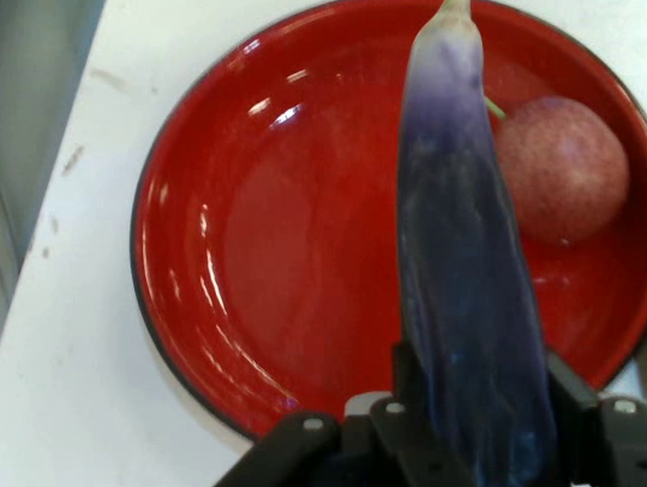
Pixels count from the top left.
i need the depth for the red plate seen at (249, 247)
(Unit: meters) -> 0.367 m
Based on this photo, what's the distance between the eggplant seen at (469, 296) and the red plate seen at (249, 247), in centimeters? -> 22.0 cm
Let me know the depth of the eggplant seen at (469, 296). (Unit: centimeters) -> 15.8 cm
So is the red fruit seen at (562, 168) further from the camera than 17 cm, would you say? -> yep
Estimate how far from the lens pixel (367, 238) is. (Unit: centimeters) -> 36.1 cm
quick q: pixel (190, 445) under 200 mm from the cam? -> nope
